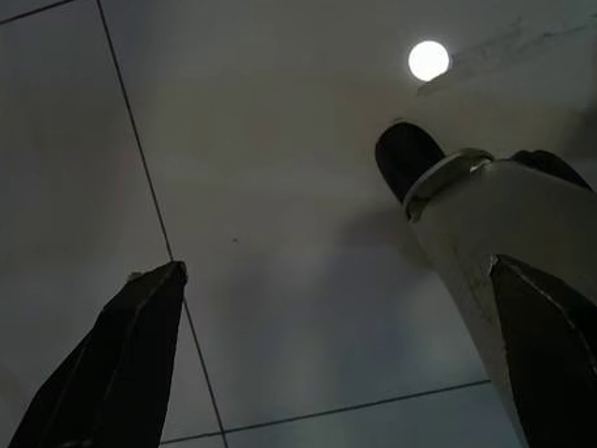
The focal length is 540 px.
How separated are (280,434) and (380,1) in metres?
0.547

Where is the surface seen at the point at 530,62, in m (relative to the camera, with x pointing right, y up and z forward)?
(0.258, 0.180, 0.590)

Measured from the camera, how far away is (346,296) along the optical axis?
65.8 centimetres

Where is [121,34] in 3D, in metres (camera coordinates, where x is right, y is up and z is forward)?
(-0.207, 0.221, 0.619)

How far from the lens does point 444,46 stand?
597 millimetres

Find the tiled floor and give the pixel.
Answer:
[267,160]

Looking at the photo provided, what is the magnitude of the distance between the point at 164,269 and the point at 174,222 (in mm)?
573

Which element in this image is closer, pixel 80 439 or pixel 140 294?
pixel 80 439

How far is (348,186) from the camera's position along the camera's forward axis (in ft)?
2.087

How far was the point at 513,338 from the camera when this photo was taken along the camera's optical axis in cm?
10.2

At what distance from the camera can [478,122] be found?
610 millimetres

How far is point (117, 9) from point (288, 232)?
12.90 inches

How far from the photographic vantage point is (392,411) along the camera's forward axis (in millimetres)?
680

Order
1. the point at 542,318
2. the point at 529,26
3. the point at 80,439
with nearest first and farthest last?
the point at 80,439, the point at 542,318, the point at 529,26

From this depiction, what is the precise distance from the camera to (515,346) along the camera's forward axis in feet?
0.337

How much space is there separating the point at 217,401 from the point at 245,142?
339 millimetres

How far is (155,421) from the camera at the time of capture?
0.091 m

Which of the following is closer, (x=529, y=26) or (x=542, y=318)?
(x=542, y=318)
